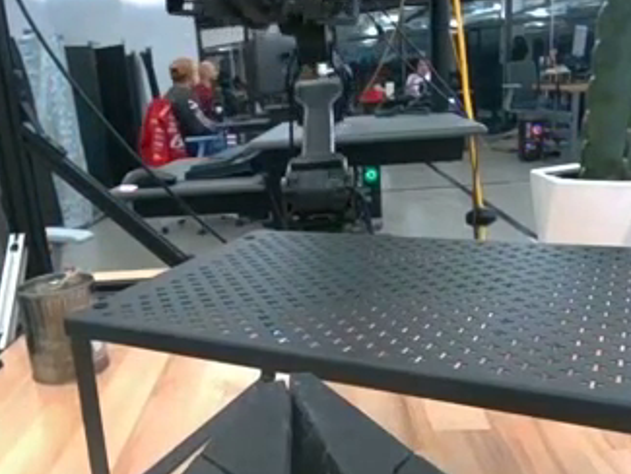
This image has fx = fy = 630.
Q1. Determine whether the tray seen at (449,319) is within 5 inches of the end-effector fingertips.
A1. No.

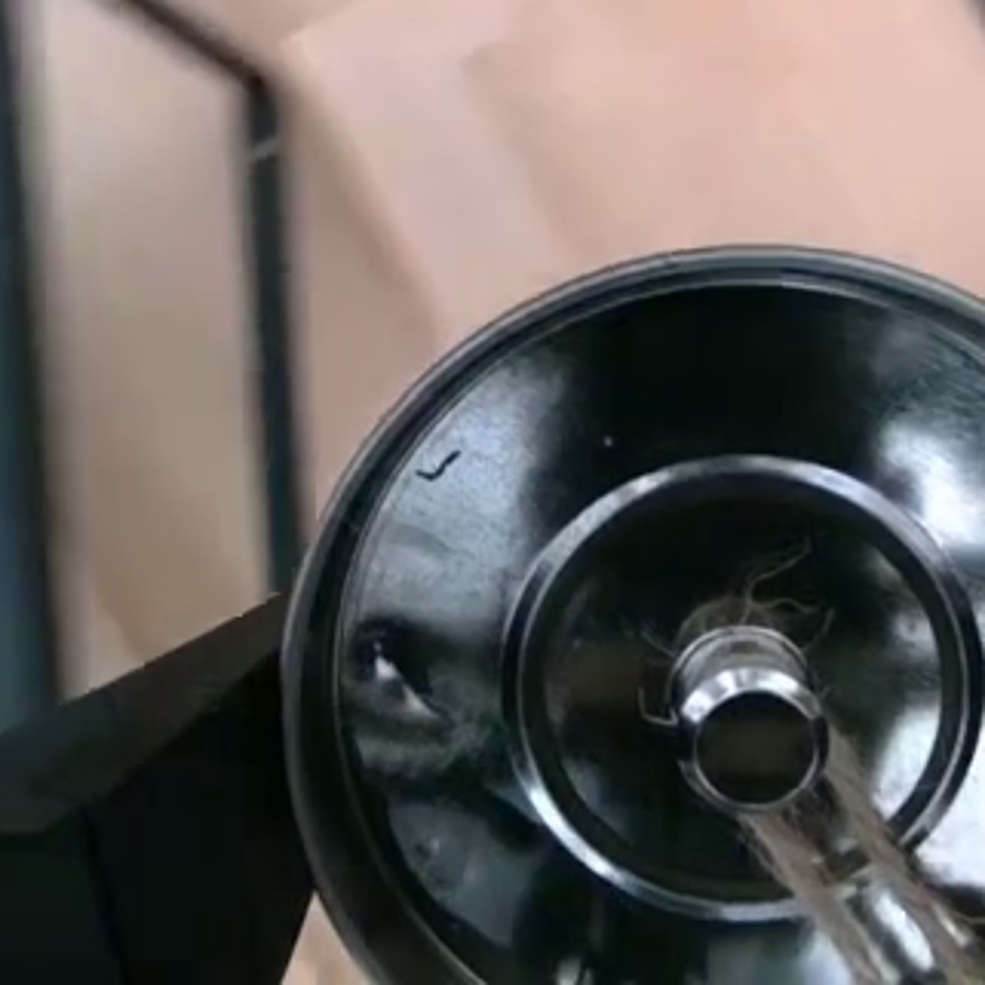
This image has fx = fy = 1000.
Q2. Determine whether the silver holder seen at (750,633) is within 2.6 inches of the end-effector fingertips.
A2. Yes.

